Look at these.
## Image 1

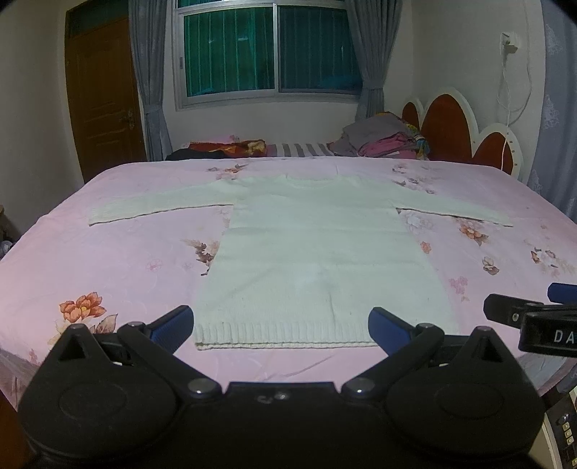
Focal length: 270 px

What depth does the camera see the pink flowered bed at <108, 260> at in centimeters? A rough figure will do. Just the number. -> 42
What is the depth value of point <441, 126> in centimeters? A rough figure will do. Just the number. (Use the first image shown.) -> 148
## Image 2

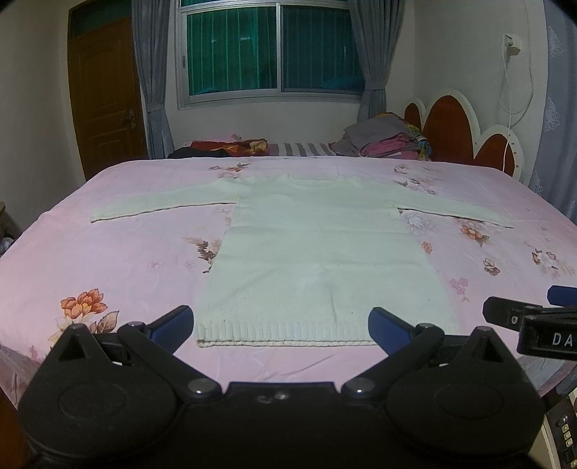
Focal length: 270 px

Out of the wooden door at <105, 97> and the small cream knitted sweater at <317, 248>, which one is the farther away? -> wooden door
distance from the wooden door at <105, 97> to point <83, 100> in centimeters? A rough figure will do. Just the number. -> 28
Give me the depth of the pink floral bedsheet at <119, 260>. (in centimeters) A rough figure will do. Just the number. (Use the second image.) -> 42
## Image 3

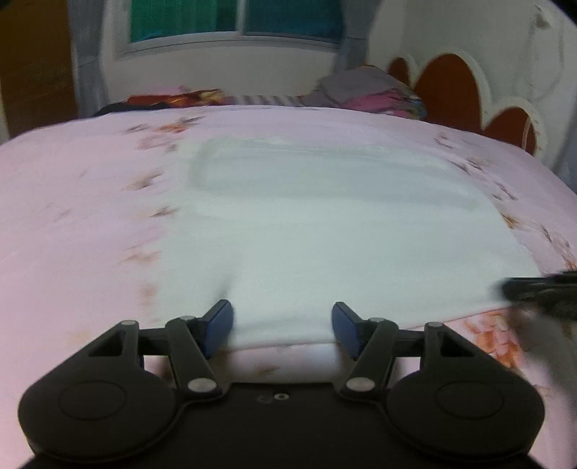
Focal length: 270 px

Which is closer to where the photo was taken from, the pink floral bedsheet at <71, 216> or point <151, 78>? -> pink floral bedsheet at <71, 216>
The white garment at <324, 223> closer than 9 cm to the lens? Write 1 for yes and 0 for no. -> 0
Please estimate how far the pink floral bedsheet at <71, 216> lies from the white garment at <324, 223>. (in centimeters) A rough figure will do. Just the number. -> 24
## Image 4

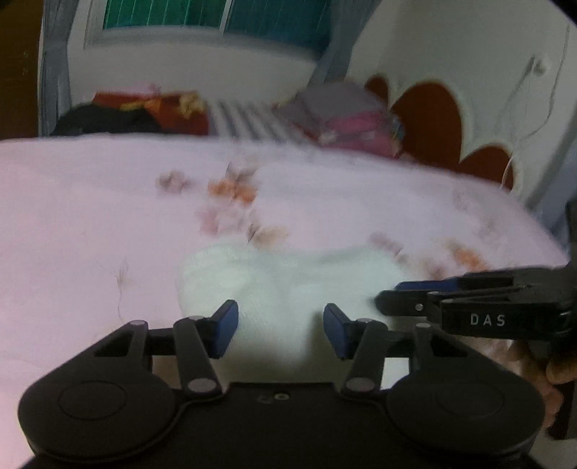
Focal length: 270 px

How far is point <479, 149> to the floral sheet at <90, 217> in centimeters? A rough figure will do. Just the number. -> 151
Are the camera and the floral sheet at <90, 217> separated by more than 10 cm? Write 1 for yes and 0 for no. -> 1
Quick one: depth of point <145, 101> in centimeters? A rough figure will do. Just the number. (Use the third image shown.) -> 111
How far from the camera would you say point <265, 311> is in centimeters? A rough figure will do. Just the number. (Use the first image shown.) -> 33
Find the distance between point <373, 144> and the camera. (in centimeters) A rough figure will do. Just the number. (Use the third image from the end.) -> 163
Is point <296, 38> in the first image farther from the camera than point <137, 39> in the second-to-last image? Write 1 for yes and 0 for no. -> 1
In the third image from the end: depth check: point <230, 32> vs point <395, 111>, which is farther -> point <395, 111>
